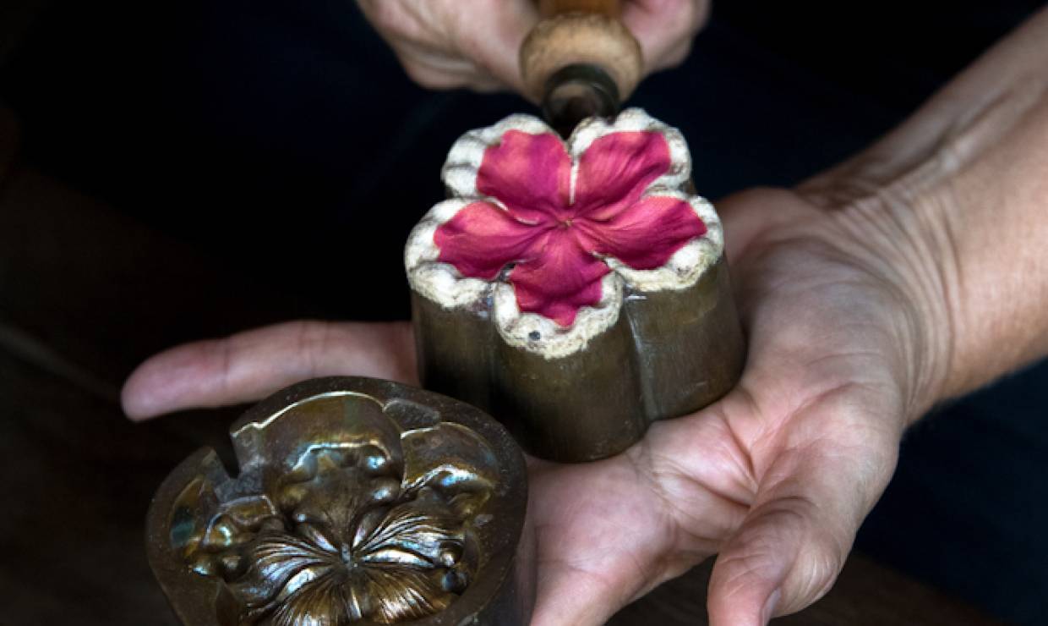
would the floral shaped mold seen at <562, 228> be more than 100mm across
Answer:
no
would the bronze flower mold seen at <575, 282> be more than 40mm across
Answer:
yes
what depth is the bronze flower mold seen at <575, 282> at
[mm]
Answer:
400mm
